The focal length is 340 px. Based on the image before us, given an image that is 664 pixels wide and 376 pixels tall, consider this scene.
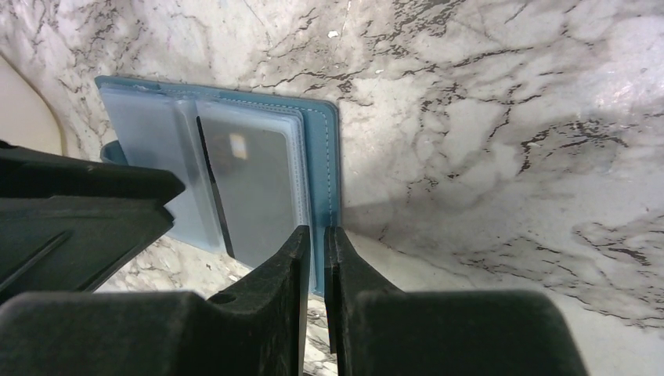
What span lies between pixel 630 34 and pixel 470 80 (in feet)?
0.119

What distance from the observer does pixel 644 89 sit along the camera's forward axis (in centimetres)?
8.1

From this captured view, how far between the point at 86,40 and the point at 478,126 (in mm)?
219

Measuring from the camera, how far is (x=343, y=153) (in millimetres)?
137

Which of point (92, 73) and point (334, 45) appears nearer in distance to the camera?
point (334, 45)

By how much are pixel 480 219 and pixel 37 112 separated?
314 millimetres

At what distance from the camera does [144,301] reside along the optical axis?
33 mm

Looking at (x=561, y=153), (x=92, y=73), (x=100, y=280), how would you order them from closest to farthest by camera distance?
(x=561, y=153) < (x=100, y=280) < (x=92, y=73)

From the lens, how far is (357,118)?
12.6 centimetres

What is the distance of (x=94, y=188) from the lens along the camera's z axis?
160mm

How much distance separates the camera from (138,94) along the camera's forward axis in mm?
174

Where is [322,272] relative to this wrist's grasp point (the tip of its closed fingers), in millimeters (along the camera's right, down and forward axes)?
(1, 23, 20)

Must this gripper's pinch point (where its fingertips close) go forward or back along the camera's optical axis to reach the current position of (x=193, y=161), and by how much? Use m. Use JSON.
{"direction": "forward", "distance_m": 0.027}

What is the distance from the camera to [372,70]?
11.4cm

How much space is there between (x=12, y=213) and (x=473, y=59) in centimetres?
16.4

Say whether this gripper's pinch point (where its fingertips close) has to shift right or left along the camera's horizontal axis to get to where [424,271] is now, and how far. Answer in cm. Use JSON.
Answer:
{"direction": "right", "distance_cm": 4.5}

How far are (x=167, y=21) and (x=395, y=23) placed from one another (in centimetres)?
11.0

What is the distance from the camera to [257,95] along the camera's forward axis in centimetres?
14.4

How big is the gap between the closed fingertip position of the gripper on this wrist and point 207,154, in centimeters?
7.1

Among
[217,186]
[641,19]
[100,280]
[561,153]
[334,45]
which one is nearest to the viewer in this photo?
[641,19]

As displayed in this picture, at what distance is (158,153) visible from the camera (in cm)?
18.6

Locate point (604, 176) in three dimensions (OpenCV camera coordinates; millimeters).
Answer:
(75, -4, 94)

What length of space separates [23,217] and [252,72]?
0.101 meters

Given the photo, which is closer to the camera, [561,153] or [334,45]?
[561,153]

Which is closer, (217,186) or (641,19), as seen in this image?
(641,19)

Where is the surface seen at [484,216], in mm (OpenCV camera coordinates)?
(52, 9, 118)

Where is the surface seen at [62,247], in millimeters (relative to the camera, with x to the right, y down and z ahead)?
(-107, 23, 132)
